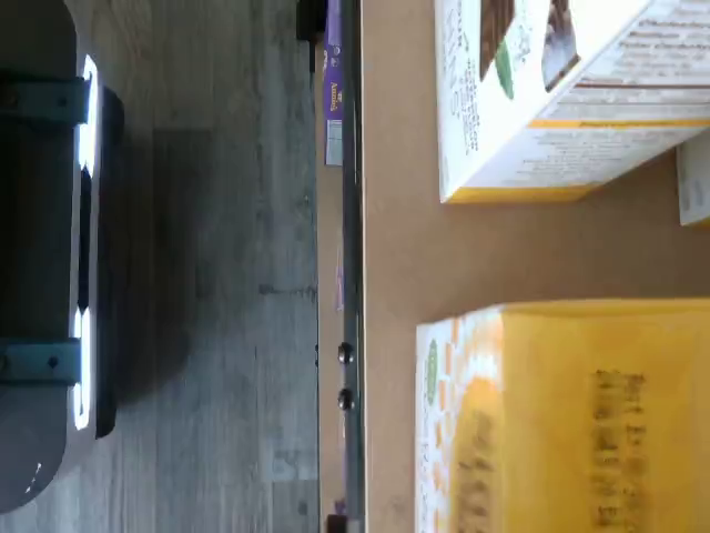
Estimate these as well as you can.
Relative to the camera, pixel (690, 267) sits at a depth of 0.260m.
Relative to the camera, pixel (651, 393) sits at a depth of 0.115m.
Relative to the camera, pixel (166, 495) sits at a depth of 0.924m.
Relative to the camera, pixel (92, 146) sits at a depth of 0.672m.
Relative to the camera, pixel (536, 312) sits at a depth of 0.119m.
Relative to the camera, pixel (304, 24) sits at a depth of 0.963m.
